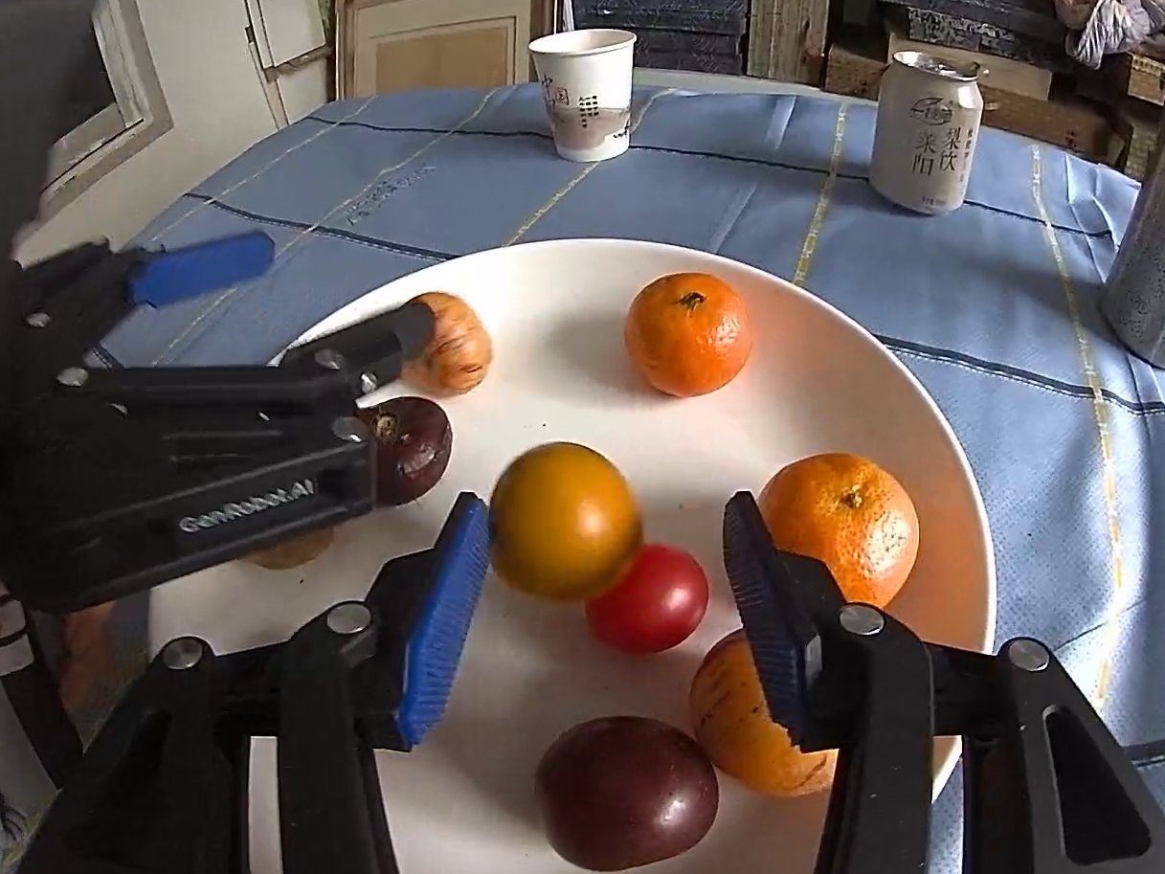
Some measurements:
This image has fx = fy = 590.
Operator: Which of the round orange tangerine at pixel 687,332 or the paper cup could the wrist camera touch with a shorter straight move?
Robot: The round orange tangerine
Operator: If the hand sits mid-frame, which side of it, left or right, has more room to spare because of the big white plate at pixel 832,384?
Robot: Left
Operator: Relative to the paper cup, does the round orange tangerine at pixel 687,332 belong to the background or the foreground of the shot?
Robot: The foreground
